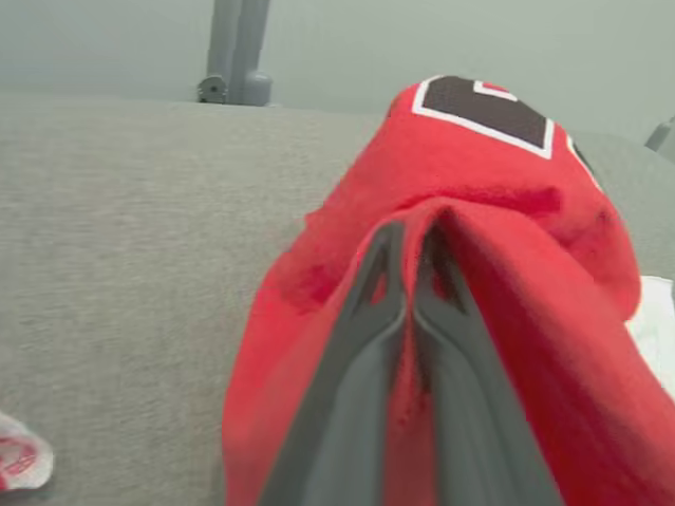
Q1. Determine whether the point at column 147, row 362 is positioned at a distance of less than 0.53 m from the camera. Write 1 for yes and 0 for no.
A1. 1

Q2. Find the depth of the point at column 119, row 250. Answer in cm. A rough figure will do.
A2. 26 cm.

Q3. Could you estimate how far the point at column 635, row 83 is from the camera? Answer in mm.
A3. 917 mm.

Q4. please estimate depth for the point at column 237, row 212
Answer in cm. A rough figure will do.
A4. 30 cm.

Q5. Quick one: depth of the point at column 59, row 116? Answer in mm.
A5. 318 mm.

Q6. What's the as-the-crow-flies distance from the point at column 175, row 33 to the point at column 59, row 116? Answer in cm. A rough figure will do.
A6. 38 cm.

